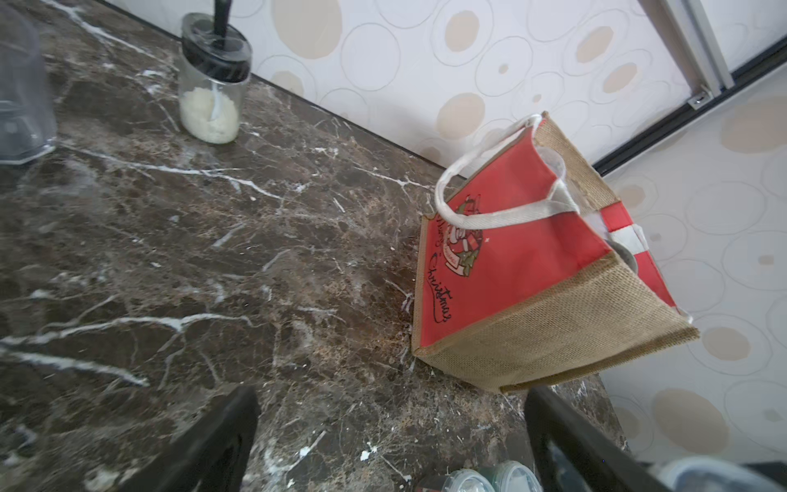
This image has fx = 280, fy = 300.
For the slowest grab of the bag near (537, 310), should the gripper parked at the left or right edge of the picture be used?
left
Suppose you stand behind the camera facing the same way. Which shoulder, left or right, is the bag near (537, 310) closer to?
right
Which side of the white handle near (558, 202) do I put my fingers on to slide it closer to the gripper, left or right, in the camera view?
right
